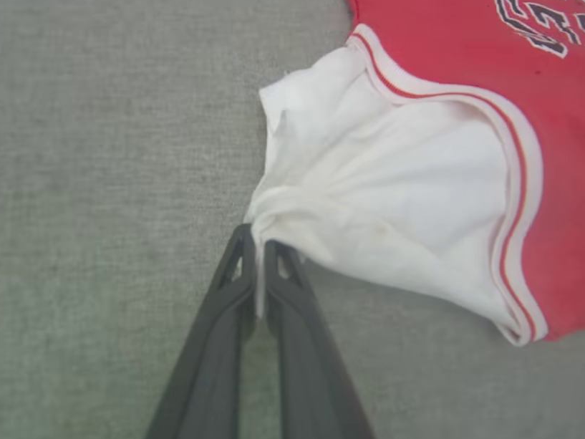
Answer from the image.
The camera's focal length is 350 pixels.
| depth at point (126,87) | 14.3 cm. |
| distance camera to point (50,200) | 12.0 cm. |
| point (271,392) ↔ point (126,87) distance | 13.2 cm. |
